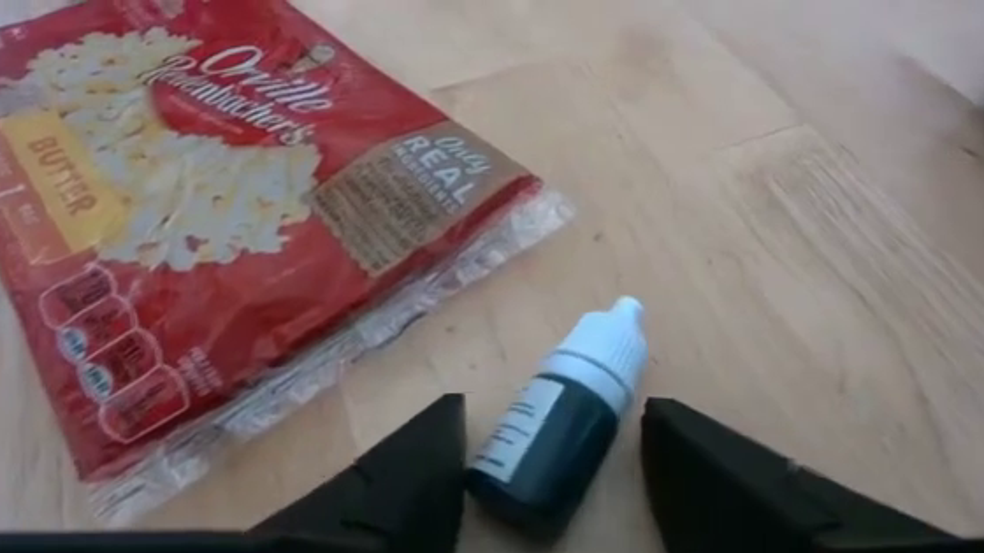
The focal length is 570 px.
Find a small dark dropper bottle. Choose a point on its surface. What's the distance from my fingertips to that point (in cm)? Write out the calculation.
Where the fingertips would meet: at (551, 416), depth ≈ 10.9 cm
Small dark dropper bottle: at (561, 422), depth ≈ 9.9 cm
Ahead = object depth − fingertip depth = 9.9 − 10.9 = -1.0 cm
Right of the fingertips ≈ 0.1 cm
Down from the fingertips ≈ -0.1 cm
Total distance = √(ahead² + right² + down²) = √((-1.0)² + 0.1² + (-0.1)²) = 1.0 cm
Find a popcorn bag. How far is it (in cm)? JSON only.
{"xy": [195, 211], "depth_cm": 12.6}
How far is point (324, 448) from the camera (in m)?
0.112
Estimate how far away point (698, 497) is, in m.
0.081
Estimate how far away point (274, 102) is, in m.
0.146
